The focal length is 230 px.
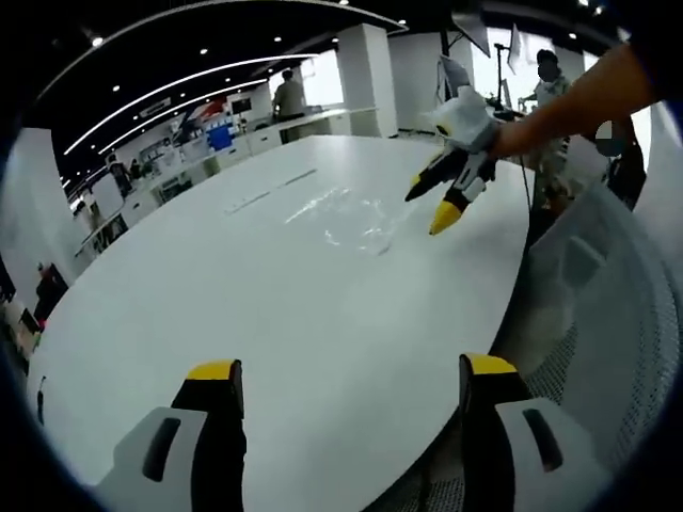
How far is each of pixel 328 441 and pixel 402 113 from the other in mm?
5190

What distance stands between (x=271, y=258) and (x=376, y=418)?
26.9cm

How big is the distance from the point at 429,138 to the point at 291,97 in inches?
103.11

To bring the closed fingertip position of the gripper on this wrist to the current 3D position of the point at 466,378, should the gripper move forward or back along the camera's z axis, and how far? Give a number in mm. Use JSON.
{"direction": "back", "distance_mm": 46}

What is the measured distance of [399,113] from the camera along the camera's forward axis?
13.393 ft

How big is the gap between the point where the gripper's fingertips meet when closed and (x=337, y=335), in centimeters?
10.7

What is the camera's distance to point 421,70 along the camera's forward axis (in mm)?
3158

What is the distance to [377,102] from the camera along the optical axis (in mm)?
3601

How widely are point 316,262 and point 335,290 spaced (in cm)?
6.3

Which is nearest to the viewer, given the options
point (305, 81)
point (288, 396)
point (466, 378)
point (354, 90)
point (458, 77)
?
point (466, 378)

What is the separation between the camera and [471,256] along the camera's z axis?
0.284 m

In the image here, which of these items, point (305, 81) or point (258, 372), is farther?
point (305, 81)

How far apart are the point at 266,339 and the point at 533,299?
0.336 metres

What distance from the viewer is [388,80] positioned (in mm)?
3431

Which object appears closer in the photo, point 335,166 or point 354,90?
point 335,166

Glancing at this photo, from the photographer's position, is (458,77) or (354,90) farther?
(354,90)

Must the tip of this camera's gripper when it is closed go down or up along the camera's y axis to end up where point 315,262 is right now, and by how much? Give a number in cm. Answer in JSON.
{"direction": "up", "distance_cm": 4.3}

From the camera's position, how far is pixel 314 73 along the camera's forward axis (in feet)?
13.496

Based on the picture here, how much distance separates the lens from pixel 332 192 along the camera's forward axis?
19.50 inches

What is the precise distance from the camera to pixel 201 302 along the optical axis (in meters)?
0.284

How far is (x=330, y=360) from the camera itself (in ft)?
0.672

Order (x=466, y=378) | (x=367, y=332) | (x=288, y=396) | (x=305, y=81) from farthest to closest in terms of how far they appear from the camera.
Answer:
(x=305, y=81) > (x=367, y=332) > (x=288, y=396) > (x=466, y=378)

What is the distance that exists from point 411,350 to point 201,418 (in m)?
0.189

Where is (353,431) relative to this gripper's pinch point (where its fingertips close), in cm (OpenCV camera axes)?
(0.7, 9.4, 2.4)

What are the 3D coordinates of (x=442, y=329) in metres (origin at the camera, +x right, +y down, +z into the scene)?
(0.097, 0.074, 0.211)

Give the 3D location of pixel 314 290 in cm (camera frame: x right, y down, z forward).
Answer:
(-4.2, 4.1, 27.9)

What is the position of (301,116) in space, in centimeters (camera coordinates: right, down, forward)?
(-80.1, -240.9, 327.7)
